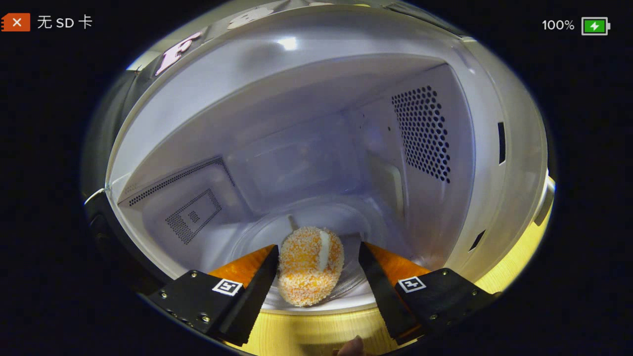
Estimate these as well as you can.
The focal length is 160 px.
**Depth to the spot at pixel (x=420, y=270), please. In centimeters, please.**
around 7.6 cm

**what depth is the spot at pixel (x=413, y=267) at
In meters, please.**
around 0.082 m

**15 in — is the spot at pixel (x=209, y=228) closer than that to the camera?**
yes

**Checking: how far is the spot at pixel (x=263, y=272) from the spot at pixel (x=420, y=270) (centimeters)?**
around 11.1 cm

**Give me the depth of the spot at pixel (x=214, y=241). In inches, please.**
around 7.5 in

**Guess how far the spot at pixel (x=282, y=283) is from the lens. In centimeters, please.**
around 10.4 cm

